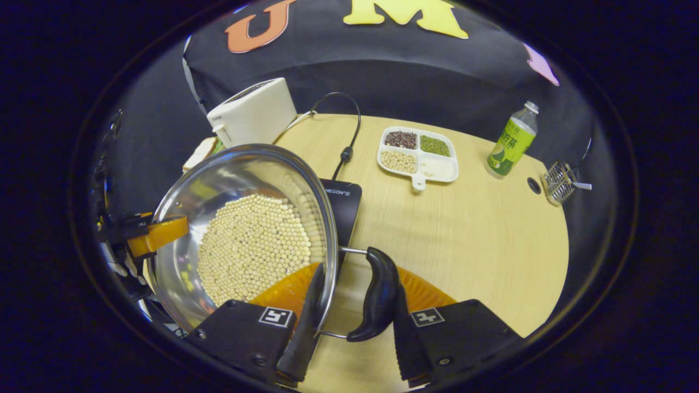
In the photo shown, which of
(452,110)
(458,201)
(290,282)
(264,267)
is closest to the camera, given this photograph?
(290,282)

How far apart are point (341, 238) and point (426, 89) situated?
52.6cm

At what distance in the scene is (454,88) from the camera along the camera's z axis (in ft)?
1.145

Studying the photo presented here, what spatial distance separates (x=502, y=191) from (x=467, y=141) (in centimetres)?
17.9

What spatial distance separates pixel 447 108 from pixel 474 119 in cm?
10.5

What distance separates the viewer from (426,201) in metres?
0.270

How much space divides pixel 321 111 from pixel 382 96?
20.7 cm

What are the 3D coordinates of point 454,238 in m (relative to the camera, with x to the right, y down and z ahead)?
(0.156, 0.064, 0.228)

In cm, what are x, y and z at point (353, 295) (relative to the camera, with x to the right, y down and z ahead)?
(0.3, 13.7, 19.6)

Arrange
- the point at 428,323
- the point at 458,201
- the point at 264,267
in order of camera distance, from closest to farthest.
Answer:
the point at 428,323
the point at 264,267
the point at 458,201

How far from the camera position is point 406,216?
0.843ft

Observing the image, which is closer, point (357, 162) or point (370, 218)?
point (370, 218)

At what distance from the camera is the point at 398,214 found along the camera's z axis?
0.260m

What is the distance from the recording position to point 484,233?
0.224 m

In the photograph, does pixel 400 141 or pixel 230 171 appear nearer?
pixel 230 171

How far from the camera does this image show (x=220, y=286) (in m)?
0.155

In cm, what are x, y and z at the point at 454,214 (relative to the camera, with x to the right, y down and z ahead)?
(16.8, 2.5, 25.0)

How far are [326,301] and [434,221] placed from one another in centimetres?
21.1

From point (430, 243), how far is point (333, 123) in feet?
1.276

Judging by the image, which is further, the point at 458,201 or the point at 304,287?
the point at 458,201

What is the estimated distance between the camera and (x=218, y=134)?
270 mm

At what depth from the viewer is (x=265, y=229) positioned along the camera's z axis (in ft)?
0.658

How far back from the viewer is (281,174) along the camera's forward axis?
190 millimetres
